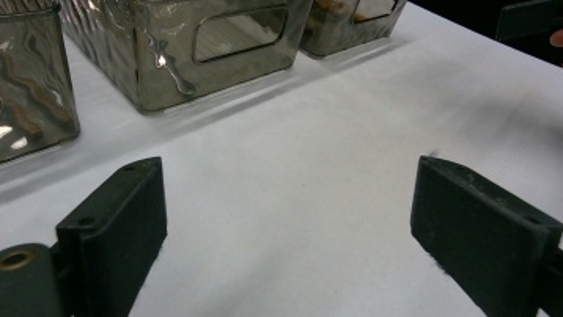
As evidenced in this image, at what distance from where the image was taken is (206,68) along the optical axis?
0.743 feet

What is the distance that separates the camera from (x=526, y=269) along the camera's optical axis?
66 mm

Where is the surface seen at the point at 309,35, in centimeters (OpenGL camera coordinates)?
(2.6, 11.7, -32.4)

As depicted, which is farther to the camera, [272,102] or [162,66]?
[272,102]

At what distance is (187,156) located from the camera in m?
0.20

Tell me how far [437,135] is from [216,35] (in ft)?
0.63

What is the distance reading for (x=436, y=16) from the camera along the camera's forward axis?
0.52m

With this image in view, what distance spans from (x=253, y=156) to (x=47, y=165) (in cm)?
11.5

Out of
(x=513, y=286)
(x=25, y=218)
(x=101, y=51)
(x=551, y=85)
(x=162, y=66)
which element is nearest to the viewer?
(x=513, y=286)

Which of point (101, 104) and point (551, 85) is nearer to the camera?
point (101, 104)

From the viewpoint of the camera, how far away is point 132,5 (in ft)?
0.56

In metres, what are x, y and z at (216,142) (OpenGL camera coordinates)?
(-0.042, 0.011, -0.218)

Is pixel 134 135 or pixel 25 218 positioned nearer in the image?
pixel 25 218

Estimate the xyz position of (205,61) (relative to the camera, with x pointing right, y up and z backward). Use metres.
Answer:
(-0.050, 0.064, -0.221)

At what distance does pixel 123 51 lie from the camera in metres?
0.20

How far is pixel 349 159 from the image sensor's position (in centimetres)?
23.8

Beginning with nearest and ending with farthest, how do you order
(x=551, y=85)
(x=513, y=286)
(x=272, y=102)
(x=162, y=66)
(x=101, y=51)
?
1. (x=513, y=286)
2. (x=162, y=66)
3. (x=101, y=51)
4. (x=272, y=102)
5. (x=551, y=85)

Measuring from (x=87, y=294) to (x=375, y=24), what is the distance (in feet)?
1.23

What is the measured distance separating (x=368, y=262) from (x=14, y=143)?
19.1 centimetres

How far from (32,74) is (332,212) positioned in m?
0.17

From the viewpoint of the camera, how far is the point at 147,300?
0.14 m

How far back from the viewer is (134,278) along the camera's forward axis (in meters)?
0.07

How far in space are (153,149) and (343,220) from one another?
11.9cm
